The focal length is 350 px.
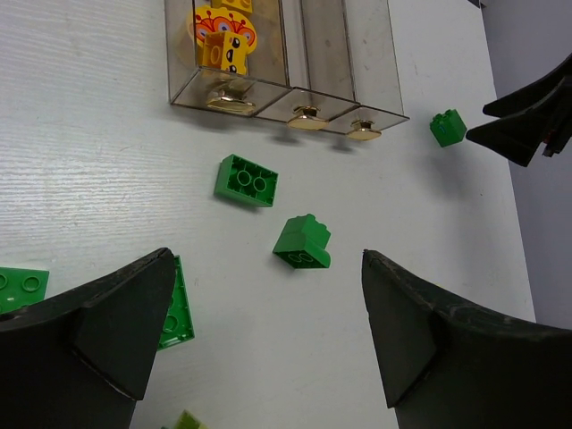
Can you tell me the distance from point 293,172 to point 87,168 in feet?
0.613

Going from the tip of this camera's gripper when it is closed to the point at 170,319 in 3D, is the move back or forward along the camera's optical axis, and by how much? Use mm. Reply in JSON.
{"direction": "forward", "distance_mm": 111}

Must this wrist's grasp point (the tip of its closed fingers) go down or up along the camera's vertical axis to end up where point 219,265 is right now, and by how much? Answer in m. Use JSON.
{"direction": "down", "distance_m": 0.024}

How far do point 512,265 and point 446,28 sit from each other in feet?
1.422

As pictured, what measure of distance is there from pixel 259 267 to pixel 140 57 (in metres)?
0.201

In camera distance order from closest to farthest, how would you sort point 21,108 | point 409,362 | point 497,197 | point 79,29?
point 409,362 → point 21,108 → point 79,29 → point 497,197

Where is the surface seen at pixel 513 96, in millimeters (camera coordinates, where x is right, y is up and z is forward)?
(306, 158, 453)

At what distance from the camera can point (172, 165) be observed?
0.284 meters

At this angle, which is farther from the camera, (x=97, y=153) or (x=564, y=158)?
(x=564, y=158)

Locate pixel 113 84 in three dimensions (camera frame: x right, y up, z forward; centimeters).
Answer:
(-12.7, 10.2, 26.5)

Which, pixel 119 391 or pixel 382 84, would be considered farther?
pixel 382 84

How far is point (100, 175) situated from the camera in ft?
0.825

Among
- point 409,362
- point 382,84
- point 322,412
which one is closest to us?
point 409,362

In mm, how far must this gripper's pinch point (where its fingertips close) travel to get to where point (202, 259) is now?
151

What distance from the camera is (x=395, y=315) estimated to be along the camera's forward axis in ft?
0.343

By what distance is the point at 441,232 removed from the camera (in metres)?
0.499

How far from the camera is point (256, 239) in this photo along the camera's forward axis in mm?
321

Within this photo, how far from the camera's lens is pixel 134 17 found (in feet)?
0.923

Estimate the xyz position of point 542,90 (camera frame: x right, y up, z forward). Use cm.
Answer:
(32.5, 15.7, 42.9)

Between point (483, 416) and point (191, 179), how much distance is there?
26.2 centimetres

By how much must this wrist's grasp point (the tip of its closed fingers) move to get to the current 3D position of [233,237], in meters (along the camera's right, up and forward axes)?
(-0.034, 0.000, 0.158)

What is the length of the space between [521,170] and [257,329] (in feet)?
2.184

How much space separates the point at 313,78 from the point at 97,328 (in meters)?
0.364

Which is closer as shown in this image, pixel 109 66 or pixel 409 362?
pixel 409 362

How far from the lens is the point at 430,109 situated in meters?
0.528

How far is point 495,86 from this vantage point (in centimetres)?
73.5

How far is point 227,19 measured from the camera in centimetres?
29.1
